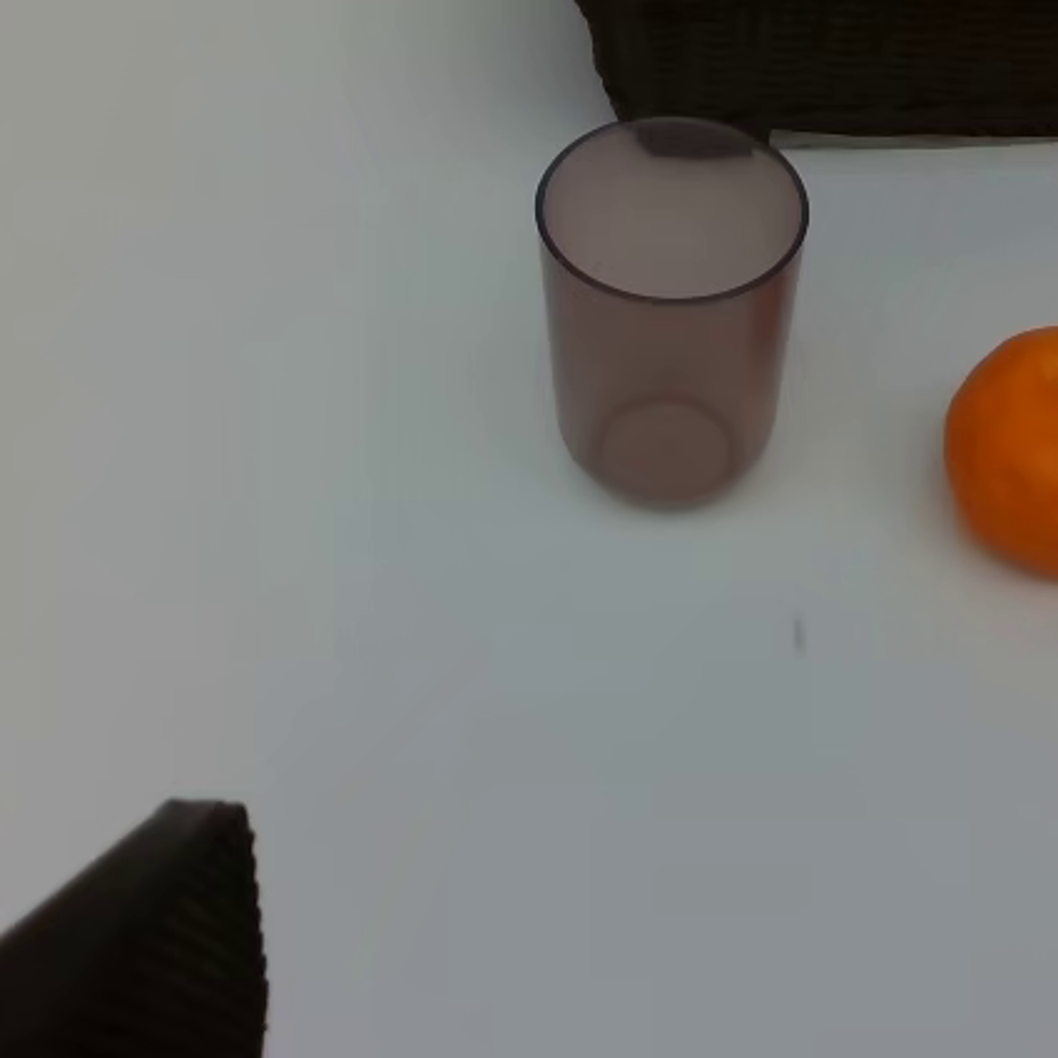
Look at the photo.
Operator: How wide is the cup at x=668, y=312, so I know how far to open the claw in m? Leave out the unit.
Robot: 0.064
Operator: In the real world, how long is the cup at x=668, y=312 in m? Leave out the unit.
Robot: 0.112
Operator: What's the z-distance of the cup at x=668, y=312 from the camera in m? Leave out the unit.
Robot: 0.368
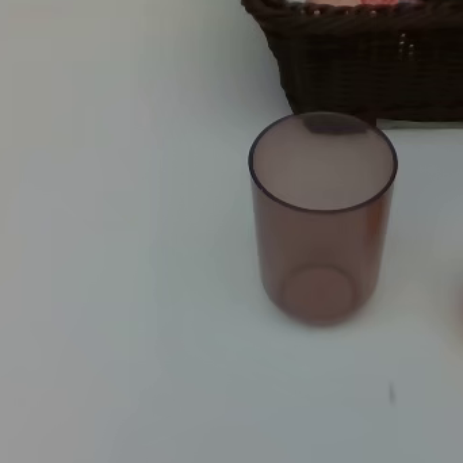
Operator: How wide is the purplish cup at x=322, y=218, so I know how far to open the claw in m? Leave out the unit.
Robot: 0.064
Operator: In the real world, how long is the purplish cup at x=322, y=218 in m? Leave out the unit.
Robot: 0.109
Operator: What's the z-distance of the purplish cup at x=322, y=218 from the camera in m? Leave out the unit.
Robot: 0.369
